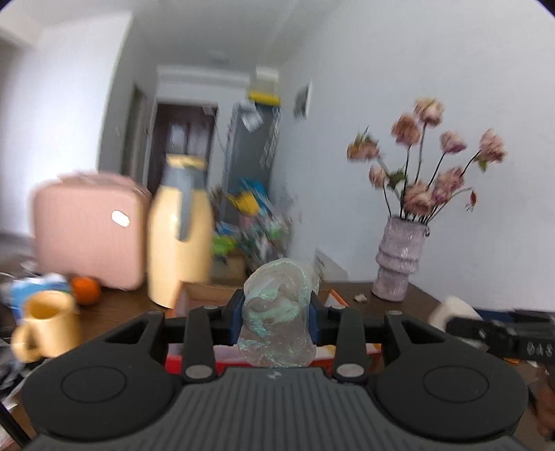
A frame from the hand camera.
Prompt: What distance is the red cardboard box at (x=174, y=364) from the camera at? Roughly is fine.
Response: around 0.3 m

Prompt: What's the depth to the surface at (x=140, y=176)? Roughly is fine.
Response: around 4.1 m

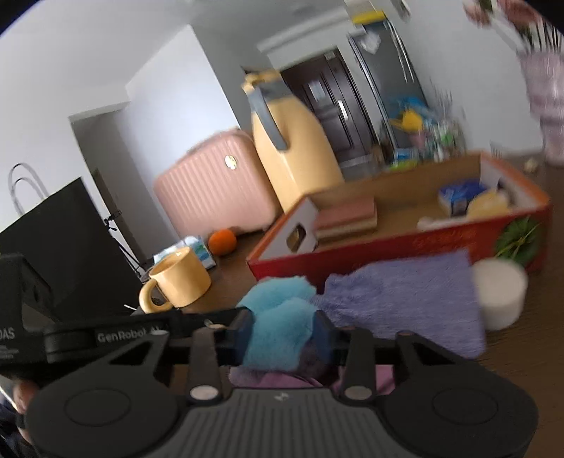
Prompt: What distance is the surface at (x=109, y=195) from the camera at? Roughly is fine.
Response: around 3.7 m

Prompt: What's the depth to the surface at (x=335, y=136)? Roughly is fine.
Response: around 4.3 m

